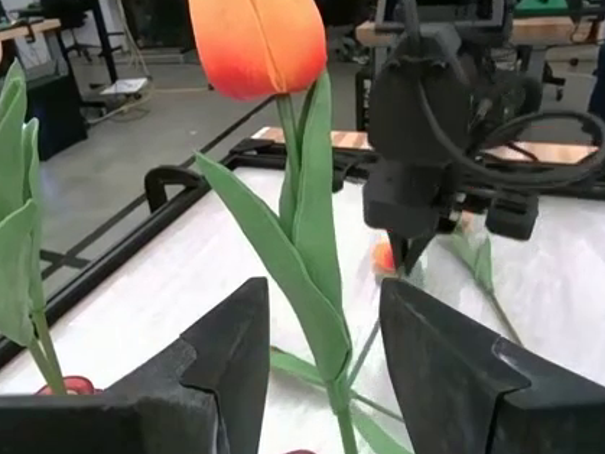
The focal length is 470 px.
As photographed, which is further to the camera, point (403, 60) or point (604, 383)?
point (604, 383)

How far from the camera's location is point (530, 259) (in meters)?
0.523

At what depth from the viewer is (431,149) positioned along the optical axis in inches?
11.20

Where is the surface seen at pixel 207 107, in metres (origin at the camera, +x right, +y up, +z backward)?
(-0.800, 0.995, -3.856)

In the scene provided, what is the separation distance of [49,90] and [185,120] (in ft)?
3.190

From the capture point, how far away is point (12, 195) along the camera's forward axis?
0.523ft

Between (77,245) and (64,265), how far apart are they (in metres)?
0.161

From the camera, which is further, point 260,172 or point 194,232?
point 260,172

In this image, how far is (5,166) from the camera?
0.153 metres

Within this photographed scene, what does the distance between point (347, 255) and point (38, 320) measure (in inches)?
15.67

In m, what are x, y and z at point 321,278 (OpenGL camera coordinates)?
(0.006, -0.016, -0.145)

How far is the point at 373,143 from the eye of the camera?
29.4 centimetres

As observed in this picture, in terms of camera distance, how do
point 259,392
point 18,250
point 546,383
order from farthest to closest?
1. point 18,250
2. point 259,392
3. point 546,383

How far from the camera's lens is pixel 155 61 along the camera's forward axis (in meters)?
5.293

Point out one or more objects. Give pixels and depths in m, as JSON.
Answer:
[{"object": "orange tulip", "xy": [254, 20], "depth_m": 0.118}]

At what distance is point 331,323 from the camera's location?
0.491 ft

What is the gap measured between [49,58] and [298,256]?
157.38 inches

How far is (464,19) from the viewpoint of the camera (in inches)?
11.86
